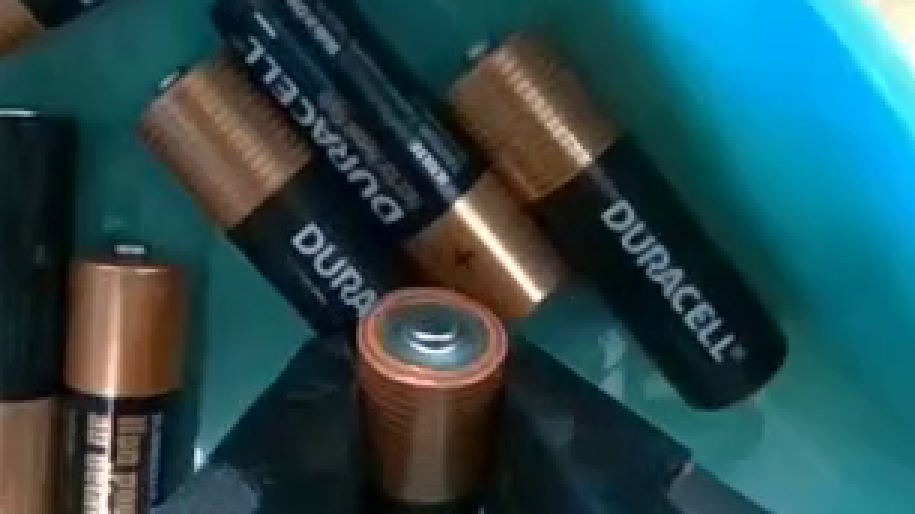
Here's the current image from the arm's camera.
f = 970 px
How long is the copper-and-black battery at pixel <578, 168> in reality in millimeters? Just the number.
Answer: 49
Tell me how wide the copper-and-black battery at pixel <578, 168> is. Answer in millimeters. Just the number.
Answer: 14
